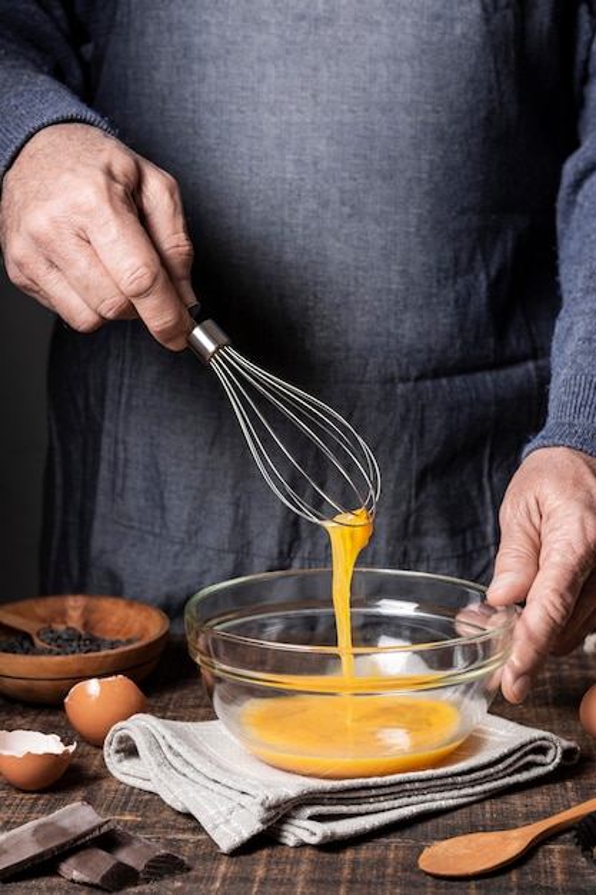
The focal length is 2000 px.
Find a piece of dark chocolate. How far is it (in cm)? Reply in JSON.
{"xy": [142, 855], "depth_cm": 101.1}
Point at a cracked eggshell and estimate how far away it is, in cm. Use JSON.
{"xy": [102, 705], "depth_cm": 116.9}
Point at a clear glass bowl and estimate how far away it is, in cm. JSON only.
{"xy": [359, 686], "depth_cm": 109.5}
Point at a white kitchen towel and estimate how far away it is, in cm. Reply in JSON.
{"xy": [310, 801], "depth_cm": 106.3}
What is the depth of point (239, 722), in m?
1.131
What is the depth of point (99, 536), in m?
1.491
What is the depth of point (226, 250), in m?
1.409
